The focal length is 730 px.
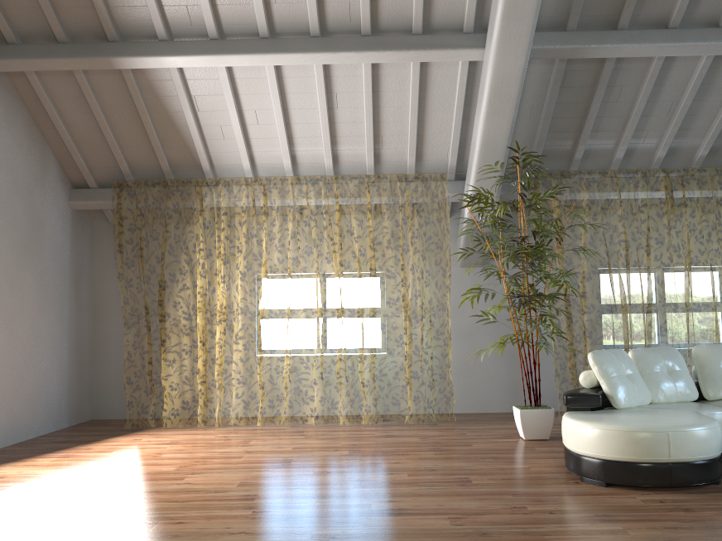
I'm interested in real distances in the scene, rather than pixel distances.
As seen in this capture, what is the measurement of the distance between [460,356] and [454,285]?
80 centimetres

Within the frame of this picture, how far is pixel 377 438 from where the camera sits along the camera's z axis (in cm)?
647

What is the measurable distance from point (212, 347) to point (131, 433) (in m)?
8.99

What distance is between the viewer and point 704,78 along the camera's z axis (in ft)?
21.8

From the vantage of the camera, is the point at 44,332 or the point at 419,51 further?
the point at 44,332

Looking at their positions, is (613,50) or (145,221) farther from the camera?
(145,221)

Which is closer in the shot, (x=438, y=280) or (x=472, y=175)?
(x=472, y=175)

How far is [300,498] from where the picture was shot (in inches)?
167

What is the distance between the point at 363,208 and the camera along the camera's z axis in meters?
15.0

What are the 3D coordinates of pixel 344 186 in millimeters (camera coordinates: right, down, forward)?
(-329, -1721, 15015)

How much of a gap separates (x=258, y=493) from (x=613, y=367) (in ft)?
8.46

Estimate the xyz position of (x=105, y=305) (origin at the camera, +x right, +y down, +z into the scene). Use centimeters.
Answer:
(-293, 40, 847)

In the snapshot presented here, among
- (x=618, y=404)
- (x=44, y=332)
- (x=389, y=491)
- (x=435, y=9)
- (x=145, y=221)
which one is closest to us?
(x=389, y=491)

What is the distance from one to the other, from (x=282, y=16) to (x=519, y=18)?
6.42ft

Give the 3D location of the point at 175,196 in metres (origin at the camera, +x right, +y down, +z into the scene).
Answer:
(-4.21, -1.68, 16.68)

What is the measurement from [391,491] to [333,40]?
3.71 meters

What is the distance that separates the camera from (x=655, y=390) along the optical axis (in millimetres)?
5328

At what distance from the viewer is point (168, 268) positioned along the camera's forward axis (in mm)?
16765

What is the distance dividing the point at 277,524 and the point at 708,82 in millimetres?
5575

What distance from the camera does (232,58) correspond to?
6.10 meters

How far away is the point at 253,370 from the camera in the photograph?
15617mm

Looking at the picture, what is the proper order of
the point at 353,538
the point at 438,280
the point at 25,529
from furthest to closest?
1. the point at 438,280
2. the point at 25,529
3. the point at 353,538

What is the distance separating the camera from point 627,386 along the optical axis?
16.7 ft
